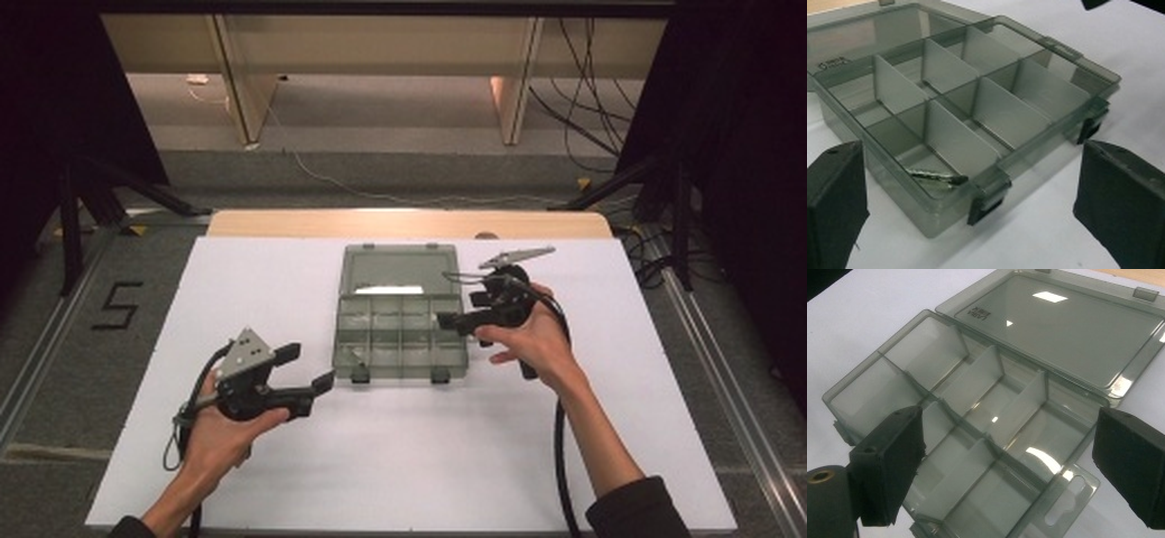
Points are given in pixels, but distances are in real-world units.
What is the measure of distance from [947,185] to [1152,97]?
0.24 m

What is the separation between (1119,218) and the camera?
8.7 cm

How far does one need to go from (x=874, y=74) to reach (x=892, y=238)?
12.9cm

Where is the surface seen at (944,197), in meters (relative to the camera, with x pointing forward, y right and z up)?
(0.161, -0.021, -0.031)

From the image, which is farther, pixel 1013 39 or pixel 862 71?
pixel 1013 39

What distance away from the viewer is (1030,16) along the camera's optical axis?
0.45 metres

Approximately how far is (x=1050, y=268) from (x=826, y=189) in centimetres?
15.5

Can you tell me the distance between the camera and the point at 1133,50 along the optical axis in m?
0.43

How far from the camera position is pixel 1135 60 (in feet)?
1.33

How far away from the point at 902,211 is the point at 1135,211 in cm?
14.3

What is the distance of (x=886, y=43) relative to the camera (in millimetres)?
332

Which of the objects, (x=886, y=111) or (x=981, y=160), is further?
(x=886, y=111)

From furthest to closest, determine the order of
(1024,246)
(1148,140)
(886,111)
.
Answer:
(1148,140) > (886,111) > (1024,246)

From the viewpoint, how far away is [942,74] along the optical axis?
0.27m

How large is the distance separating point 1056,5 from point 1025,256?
0.40 m

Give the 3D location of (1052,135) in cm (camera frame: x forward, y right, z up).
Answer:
(22.1, 4.1, -0.1)

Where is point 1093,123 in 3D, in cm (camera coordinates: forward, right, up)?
(25.4, 7.7, 0.8)

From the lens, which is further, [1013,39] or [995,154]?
[1013,39]

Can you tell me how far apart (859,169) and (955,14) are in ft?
1.18

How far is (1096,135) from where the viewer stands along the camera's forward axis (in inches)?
11.30

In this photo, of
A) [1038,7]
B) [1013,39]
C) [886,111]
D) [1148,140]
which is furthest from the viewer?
[1038,7]

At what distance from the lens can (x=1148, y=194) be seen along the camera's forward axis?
0.08 metres

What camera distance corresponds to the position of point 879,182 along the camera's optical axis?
0.20 meters
